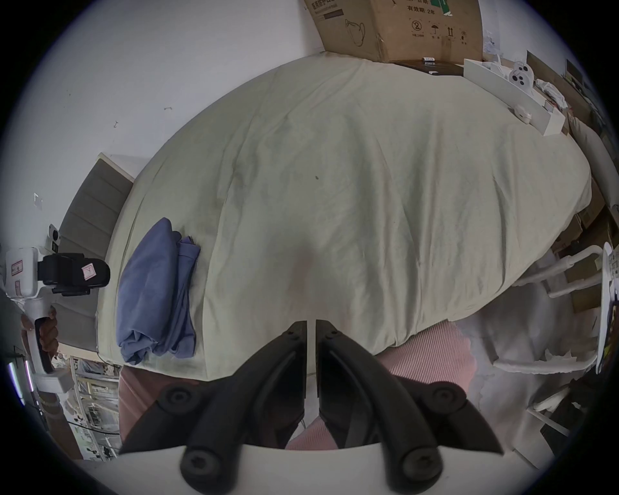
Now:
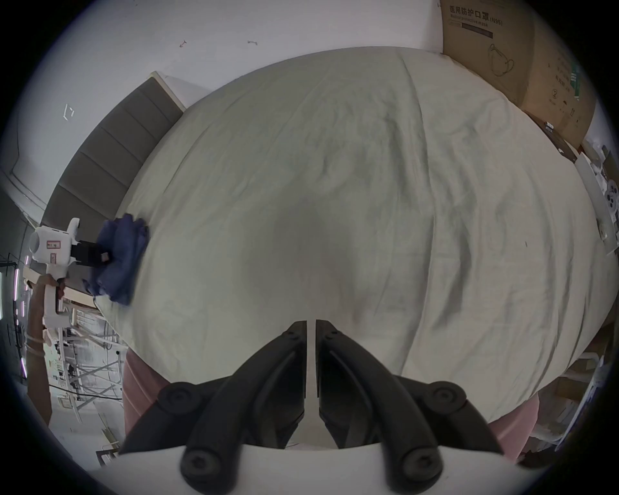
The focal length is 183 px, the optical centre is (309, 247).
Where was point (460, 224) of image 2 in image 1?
[244, 196]
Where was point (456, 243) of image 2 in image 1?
[238, 210]
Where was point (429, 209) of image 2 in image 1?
[226, 198]
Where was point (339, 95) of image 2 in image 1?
[210, 140]
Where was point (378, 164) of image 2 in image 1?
[209, 185]
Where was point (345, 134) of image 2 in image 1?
[200, 172]
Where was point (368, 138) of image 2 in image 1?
[210, 169]
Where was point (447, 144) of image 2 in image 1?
[257, 143]
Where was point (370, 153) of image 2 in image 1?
[208, 179]
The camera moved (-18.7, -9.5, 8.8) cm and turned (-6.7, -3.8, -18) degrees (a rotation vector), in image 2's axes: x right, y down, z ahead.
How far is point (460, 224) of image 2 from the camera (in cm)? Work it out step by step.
Match in image 1: (244, 196)
Lens distortion: too large to triangulate
Depth by eye ≈ 13.6 cm
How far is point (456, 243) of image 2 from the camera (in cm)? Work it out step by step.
Match in image 1: (238, 210)
Lens distortion: too large to triangulate
Depth by eye ≈ 13.2 cm
